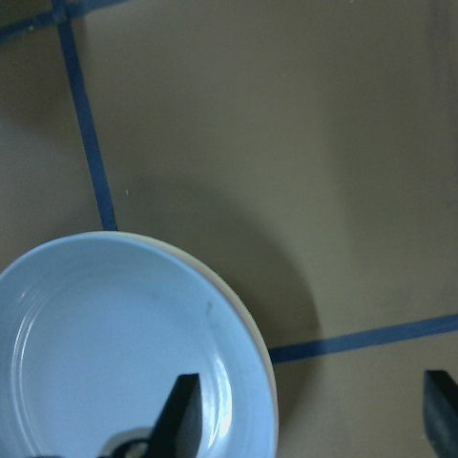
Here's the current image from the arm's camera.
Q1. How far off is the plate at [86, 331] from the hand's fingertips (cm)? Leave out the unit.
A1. 18.7

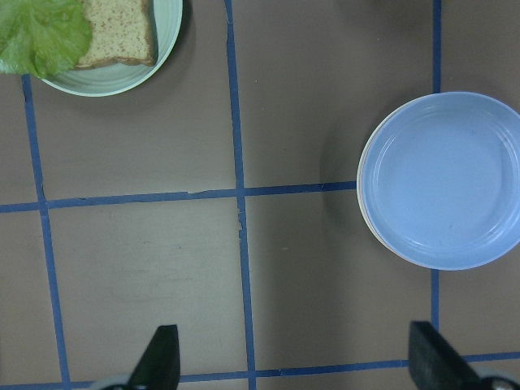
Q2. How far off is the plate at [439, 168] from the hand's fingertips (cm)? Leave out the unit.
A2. 37.4

